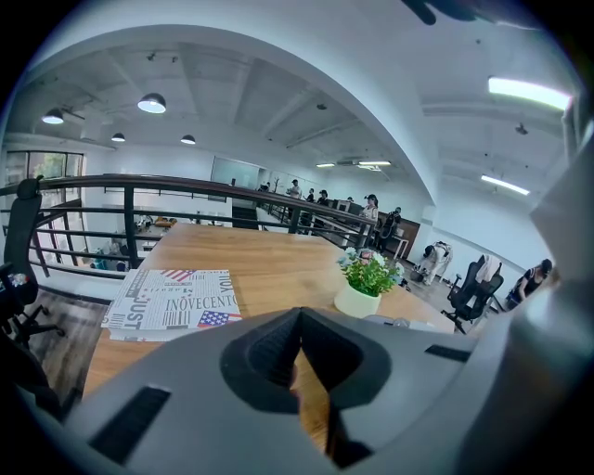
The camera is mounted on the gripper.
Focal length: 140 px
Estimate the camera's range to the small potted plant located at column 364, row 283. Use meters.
The camera is 0.33 meters from the small potted plant located at column 364, row 283.
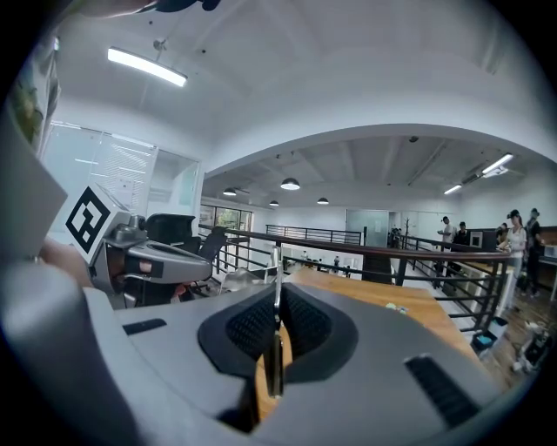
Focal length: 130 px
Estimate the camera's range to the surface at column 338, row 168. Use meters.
The camera is 4.68 meters from the surface at column 338, row 168.
